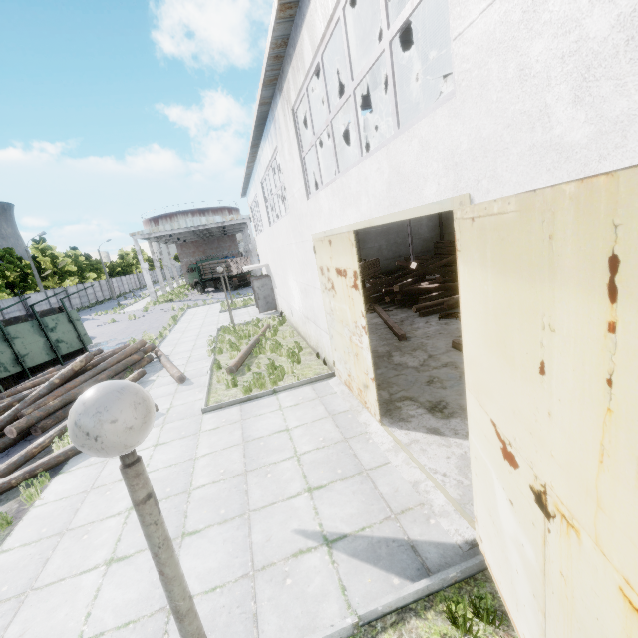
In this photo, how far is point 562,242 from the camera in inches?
60.3

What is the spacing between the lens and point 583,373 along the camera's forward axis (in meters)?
1.52

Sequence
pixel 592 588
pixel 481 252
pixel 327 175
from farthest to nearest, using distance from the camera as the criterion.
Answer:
pixel 327 175, pixel 481 252, pixel 592 588

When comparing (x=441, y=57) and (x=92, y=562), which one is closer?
(x=92, y=562)

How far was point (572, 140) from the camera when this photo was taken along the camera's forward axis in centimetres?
197

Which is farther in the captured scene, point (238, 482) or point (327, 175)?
point (327, 175)

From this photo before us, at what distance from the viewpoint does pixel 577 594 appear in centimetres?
185

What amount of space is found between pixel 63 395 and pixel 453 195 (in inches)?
473

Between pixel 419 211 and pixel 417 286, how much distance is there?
11.8 meters

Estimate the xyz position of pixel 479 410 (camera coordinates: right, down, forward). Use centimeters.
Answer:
(153, 87, 304)

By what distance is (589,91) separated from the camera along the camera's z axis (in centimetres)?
183

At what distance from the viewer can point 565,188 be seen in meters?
1.46

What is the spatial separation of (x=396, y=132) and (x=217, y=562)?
5992mm

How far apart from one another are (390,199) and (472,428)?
292 cm

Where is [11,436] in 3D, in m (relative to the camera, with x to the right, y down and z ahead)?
(-8.04, 3.06, 8.34)

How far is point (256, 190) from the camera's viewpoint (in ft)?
56.5

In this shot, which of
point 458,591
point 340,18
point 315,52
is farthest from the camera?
point 315,52

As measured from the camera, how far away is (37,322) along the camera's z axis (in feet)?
49.9

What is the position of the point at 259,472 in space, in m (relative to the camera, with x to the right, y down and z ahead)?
(-1.10, 2.83, 5.90)

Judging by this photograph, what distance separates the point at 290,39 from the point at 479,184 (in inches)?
246

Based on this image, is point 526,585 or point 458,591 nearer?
point 526,585

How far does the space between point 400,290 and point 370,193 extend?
10.5 meters

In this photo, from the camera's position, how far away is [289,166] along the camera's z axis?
355 inches
